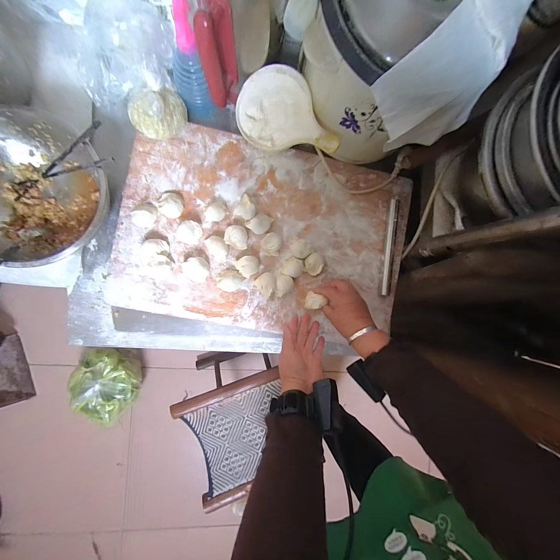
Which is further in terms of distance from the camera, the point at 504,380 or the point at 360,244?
the point at 504,380

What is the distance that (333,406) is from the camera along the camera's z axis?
13.63 inches

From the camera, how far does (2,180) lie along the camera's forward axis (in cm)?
44.6

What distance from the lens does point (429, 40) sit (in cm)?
29.1

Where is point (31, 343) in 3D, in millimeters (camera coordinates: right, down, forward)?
(-883, 225, 858)

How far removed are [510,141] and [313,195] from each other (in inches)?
12.13

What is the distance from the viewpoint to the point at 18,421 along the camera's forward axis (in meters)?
0.86

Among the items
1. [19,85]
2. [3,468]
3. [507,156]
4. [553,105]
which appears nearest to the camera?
[553,105]

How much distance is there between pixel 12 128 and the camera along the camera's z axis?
0.41 meters

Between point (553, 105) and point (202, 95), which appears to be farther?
point (202, 95)

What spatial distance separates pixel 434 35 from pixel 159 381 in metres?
1.14

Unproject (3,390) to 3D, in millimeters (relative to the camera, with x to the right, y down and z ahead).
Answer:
(-1037, 415, 905)

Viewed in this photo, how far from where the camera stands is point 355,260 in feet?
1.73

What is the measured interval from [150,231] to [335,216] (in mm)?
380

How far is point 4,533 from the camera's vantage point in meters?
0.86

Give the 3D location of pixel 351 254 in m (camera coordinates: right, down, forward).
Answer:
(0.157, -0.057, 0.526)

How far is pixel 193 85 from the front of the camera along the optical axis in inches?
17.30

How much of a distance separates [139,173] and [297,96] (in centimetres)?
33.6

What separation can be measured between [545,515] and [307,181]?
0.54m

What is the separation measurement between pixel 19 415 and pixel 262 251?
110.4 centimetres

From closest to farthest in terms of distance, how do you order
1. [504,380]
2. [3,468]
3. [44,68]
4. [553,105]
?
1. [553,105]
2. [44,68]
3. [3,468]
4. [504,380]

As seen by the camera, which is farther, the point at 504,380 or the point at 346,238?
the point at 504,380

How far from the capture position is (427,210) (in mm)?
468
